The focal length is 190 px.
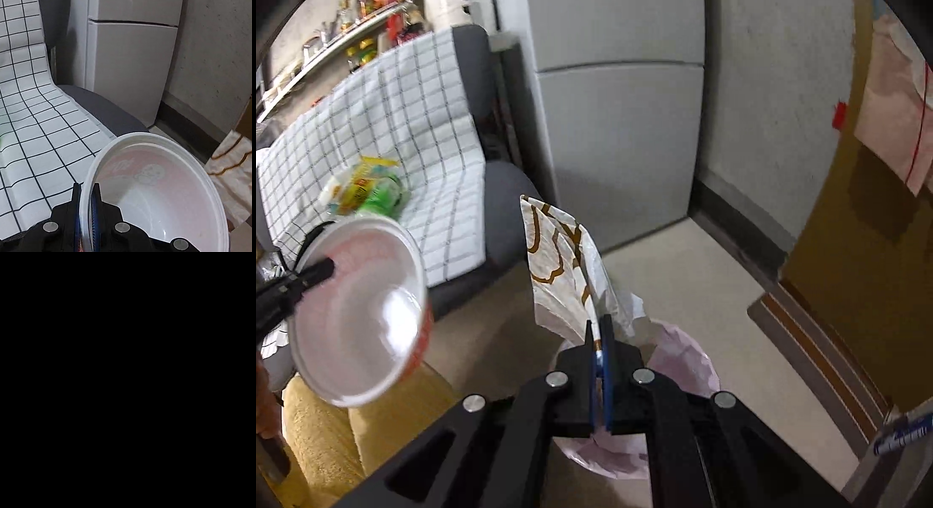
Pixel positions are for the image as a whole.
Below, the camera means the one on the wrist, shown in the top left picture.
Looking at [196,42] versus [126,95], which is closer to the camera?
[126,95]

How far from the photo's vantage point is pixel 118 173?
16.4cm

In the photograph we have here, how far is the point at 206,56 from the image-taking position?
86.4 centimetres

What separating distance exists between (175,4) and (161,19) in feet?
0.407

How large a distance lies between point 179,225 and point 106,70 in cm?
54.4

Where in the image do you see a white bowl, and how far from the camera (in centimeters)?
[160, 200], 17.9 centimeters

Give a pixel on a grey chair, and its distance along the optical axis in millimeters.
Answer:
(52, 10), 403 millimeters

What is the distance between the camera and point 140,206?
6.91 inches

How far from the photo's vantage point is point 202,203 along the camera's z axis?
0.162 m

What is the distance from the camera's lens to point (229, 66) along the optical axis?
0.798 metres

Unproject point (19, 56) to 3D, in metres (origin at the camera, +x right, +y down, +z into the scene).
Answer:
(-0.251, -0.179, 0.391)

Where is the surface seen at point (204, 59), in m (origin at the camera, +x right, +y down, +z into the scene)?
(0.416, -0.339, 0.874)

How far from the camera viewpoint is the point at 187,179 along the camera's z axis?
6.77 inches

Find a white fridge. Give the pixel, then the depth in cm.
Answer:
(132,25), 58.5 cm

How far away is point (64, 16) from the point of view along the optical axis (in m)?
0.549

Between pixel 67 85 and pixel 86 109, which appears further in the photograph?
pixel 67 85

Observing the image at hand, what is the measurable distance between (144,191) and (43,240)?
0.130 meters

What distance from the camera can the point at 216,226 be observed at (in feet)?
0.461

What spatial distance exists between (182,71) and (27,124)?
887 millimetres

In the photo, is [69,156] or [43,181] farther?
[69,156]
